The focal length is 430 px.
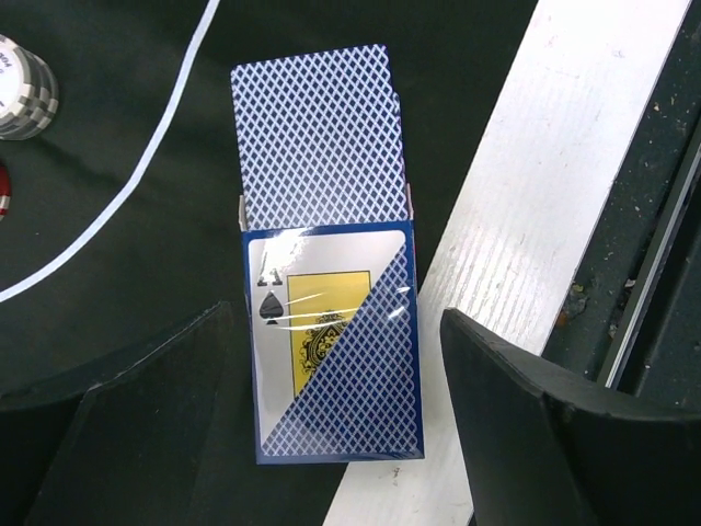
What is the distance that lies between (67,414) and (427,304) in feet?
0.455

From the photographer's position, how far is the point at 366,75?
0.549 ft

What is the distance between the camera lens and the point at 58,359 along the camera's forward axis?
0.190 meters

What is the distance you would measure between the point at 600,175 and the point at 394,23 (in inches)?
4.24

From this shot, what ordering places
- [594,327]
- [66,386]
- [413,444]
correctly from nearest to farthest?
[66,386], [413,444], [594,327]

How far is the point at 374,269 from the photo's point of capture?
16.2cm

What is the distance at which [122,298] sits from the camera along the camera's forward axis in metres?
0.188

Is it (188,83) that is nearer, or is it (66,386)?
(66,386)

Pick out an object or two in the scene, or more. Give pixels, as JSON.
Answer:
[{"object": "clear window", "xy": [334, 373]}]

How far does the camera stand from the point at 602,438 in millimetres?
52

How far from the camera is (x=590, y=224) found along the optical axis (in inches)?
7.02

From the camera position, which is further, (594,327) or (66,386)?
(594,327)

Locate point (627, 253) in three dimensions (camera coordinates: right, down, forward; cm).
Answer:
(11.7, -0.6, 17.9)

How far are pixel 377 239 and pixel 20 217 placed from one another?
0.161m

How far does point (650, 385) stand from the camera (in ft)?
0.579

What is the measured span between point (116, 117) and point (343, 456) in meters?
0.172

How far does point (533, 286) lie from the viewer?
0.180 m

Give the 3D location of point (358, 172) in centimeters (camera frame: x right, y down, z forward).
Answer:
(0.4, -3.6, 16.5)
